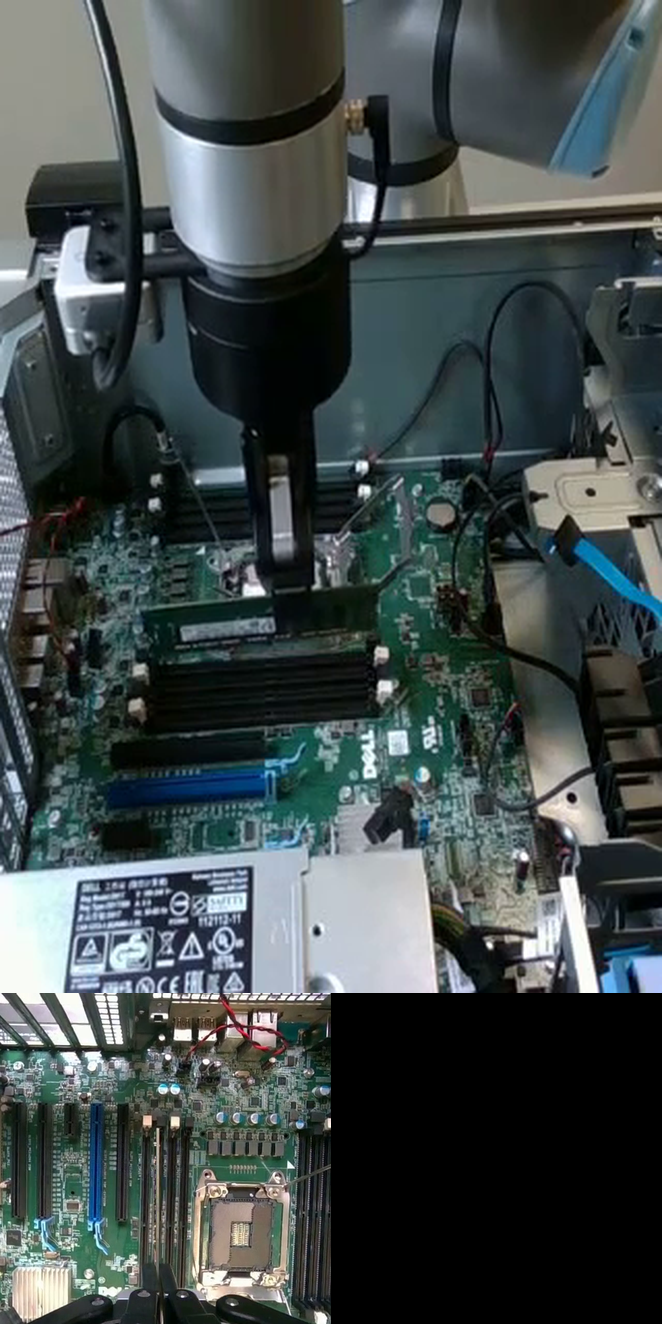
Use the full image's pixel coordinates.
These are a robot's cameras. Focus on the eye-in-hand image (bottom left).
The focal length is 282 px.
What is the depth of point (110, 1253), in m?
0.227
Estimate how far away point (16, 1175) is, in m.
0.218
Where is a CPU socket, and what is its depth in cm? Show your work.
Position in the image: (240, 1232)
Edges: (192, 1234), (288, 1236)
Size in pixels = sqrt((288 - 192)^2 + (1236 - 1234)^2) = 96 px
True size ≈ 7.8 cm
Distance from the camera = focal length * true size / size in pixels = 282 * 7.8 / 96 = 22.9 cm
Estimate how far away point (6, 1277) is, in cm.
22.8
